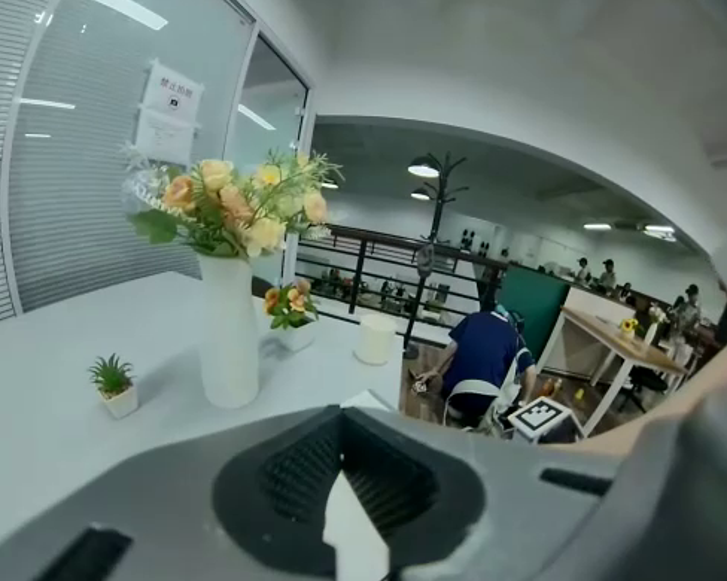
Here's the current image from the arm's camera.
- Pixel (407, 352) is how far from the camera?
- 197.9 cm.
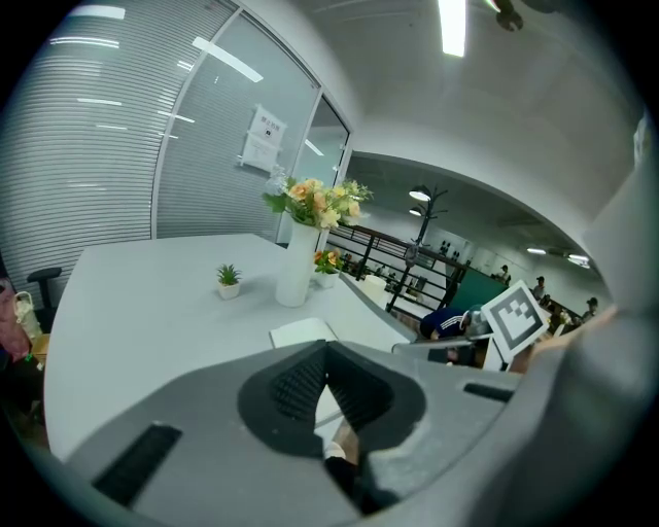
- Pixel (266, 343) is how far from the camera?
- 28.9 cm.
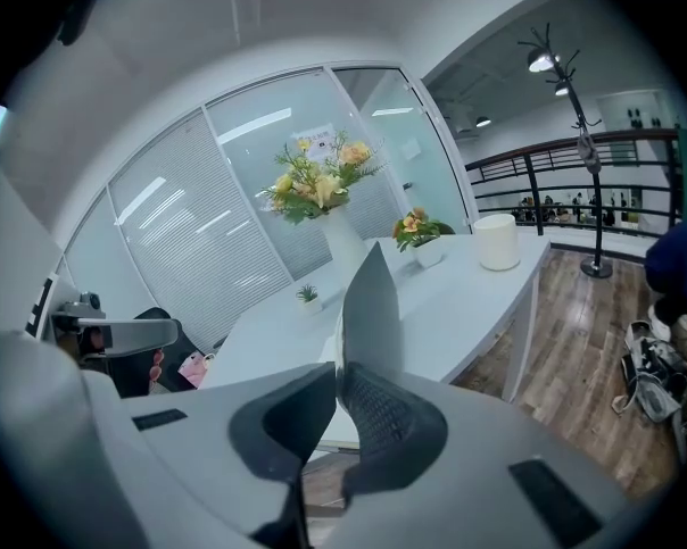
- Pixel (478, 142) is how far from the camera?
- 296.3 cm.
